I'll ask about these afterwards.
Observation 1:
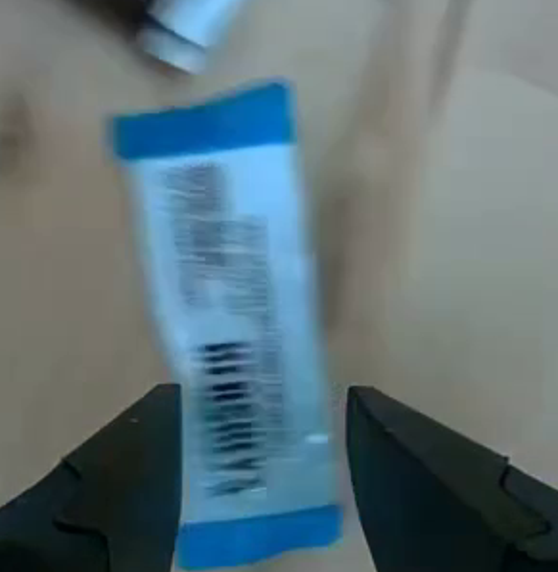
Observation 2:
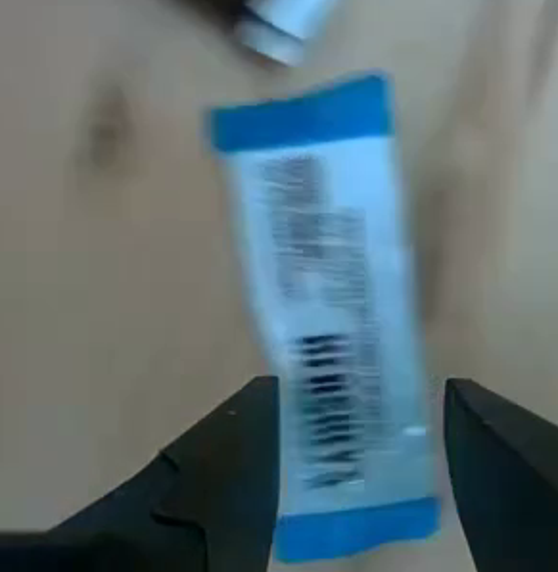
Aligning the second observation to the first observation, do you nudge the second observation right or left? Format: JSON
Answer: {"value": "left"}
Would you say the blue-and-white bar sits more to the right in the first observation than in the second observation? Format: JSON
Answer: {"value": "no"}
